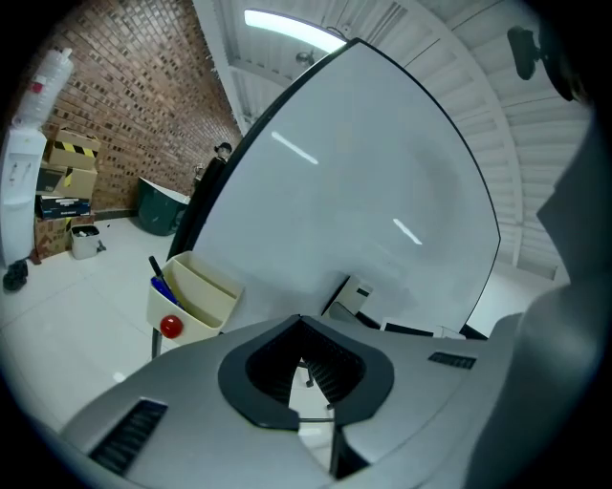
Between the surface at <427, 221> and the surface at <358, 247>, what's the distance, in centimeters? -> 22.3
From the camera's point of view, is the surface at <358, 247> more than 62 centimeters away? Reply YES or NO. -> NO.
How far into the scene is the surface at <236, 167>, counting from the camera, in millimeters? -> 224
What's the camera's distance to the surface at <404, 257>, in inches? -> 12.1
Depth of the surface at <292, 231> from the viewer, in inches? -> 10.2
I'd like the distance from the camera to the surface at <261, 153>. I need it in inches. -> 8.9
